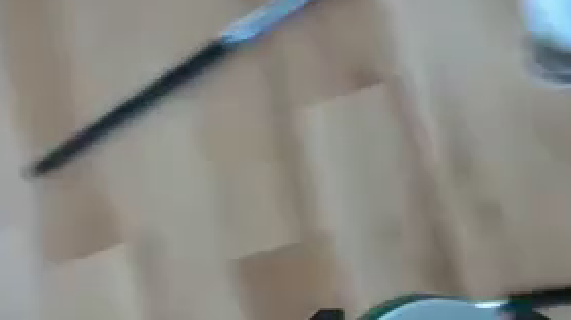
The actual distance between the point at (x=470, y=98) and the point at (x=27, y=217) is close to 19 centimeters.
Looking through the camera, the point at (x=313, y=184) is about 26 centimeters away.
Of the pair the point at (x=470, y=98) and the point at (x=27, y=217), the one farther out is the point at (x=27, y=217).
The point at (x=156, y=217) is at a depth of 28 centimeters.
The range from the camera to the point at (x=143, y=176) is 28 centimeters.
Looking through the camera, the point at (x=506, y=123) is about 24 centimeters away.
